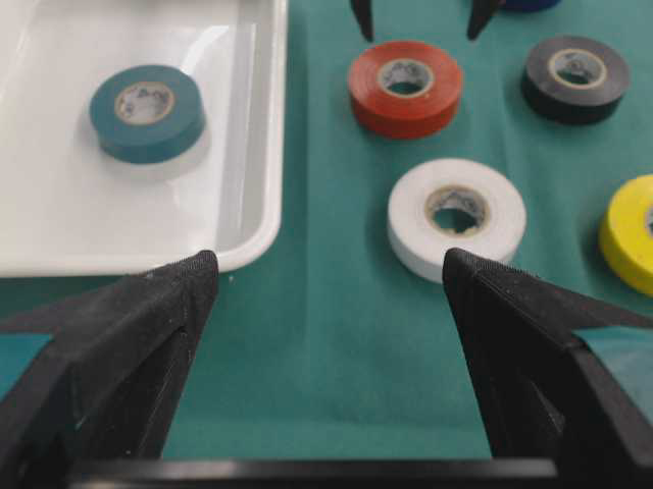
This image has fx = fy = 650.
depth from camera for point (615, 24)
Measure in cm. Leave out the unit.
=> 47.1
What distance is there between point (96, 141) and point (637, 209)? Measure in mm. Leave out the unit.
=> 332
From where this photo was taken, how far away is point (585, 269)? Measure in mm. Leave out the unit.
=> 362
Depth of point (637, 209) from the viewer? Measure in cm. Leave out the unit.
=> 36.1
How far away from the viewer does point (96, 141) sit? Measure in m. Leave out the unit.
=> 0.422
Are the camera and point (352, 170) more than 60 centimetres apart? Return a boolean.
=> False
